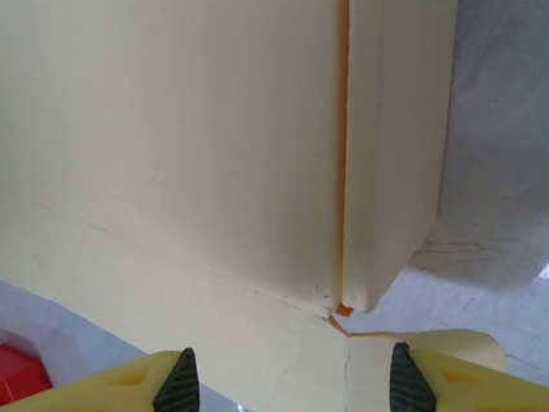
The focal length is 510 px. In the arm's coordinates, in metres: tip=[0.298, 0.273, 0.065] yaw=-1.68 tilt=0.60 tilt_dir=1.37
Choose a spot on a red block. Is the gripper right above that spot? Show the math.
Red block: at (4, 370)
Going straight down, the gripper lands at: (326, 338)
Error right in the picture: about -0.245 m
Error up in the picture: about -0.160 m
Picture right, in the arm's axes = (cos(yaw), sin(yaw)) = (cos(-1.68), sin(-1.68)) = (-0.109, -0.994)
Picture up, in the arm's axes = (-sin(yaw), cos(yaw)) = (0.994, -0.109)
Move = error right * picture right + error up * picture up = -0.245 * (-0.109, -0.994) + (-0.160) * (0.994, -0.109) = (-0.132, 0.261) m
Goal = tip + move = (0.298, 0.273) + (-0.132, 0.261) = (0.166, 0.534) m
Length of the move = sqrt((-0.132)^2 + 0.261^2) = 0.292 m
Lined up (within 0.02 m)? 0.292 >= 0.02, so no
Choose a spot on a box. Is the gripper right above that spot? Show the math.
Box: at (134, 64)
Going straight down, the gripper lands at: (326, 338)
Error right in the picture: about -0.046 m
Error up in the picture: about 0.050 m
Picture right, in the arm's axes = (cos(yaw), sin(yaw)) = (cos(-1.68), sin(-1.68)) = (-0.109, -0.994)
Picture up, in the arm's axes = (-sin(yaw), cos(yaw)) = (0.994, -0.109)
Move = error right * picture right + error up * picture up = -0.046 * (-0.109, -0.994) + 0.050 * (0.994, -0.109) = (0.055, 0.040) m
Goal = tip + move = (0.298, 0.273) + (0.055, 0.040) = (0.353, 0.313) m
Length of the move = sqrt(0.055^2 + 0.040^2) = 0.068 m
Lined up (within 0.02 m)? 0.068 >= 0.02, so no
